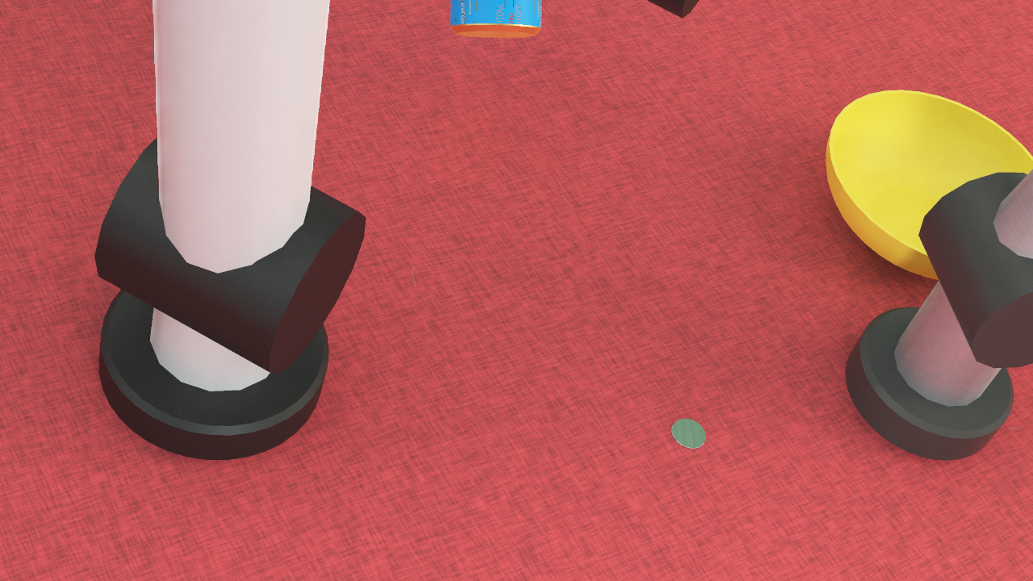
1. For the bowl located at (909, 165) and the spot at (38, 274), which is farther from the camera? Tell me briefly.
The bowl located at (909, 165), I'd say.
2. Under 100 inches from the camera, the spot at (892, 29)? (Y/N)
Y
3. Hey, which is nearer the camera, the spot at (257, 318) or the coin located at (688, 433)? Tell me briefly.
Looks like the spot at (257, 318).
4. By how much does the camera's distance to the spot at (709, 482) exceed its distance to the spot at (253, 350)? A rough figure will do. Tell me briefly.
The gap is 7 inches.
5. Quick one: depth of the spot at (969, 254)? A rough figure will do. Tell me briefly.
Estimated at 42 inches.
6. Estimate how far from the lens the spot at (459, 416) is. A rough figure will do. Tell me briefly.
The depth is 43 inches.
